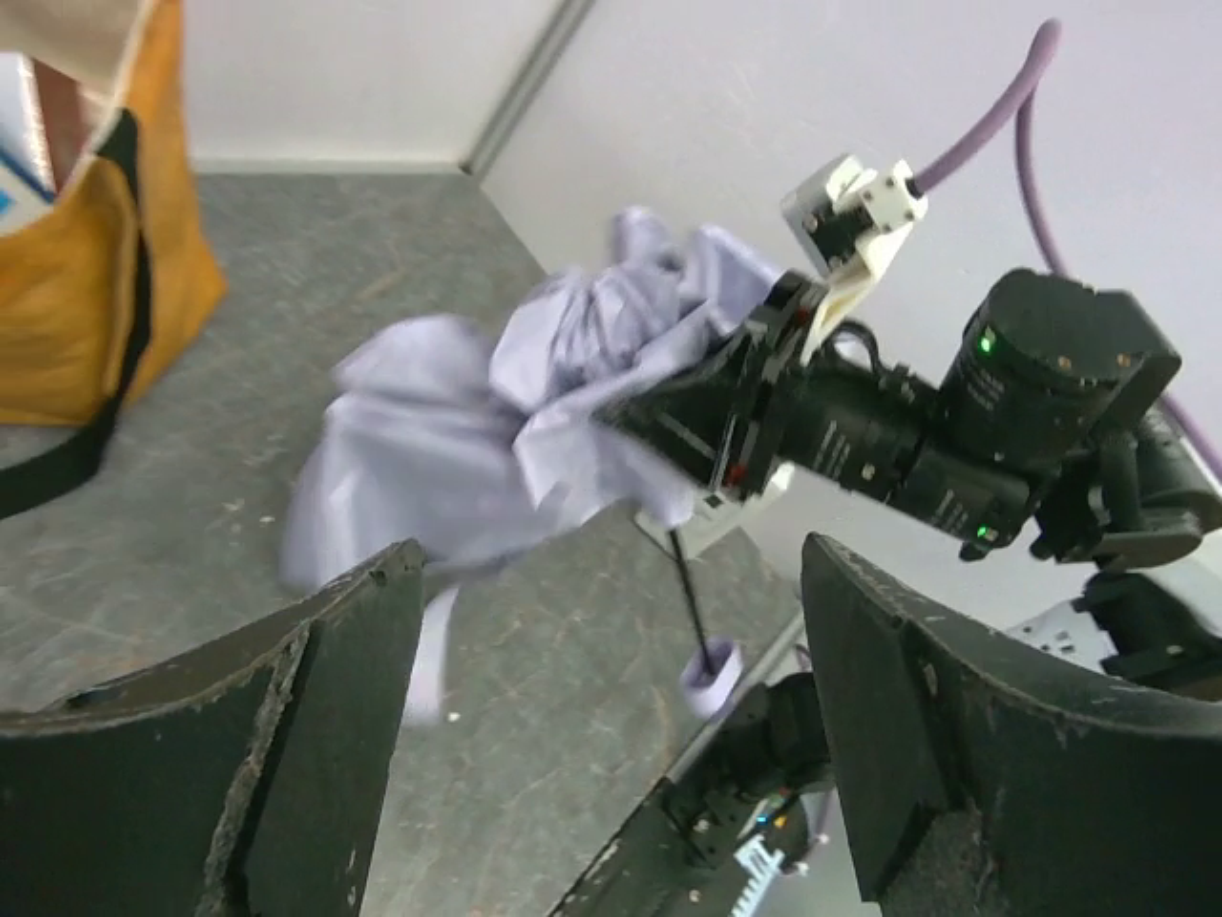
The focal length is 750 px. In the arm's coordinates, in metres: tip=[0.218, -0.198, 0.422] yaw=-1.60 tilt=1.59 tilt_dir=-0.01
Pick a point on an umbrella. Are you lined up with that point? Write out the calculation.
Umbrella: at (497, 430)
Where the gripper would land if it went straight down: (178, 915)
Gap right in the image ≈ 0.040 m
Gap up in the image ≈ 0.192 m
Image right, in the arm's axes = (cos(yaw), sin(yaw)) = (cos(-1.60), sin(-1.60)) = (-0.029, -1.000)
Image up, in the arm's axes = (-sin(yaw), cos(yaw)) = (1.000, -0.029)
Move = gap right × image right + gap up × image up = 0.040 × (-0.029, -1.000) + 0.192 × (1.000, -0.029) = (0.191, -0.046) m
New position = tip + move = (0.218, -0.198) + (0.191, -0.046) = (0.409, -0.244) m
Length of the move = √(0.191² + (-0.046)²) = 0.196 m
Lined up (within 0.02 m)? 0.196 ≥ 0.02, so no
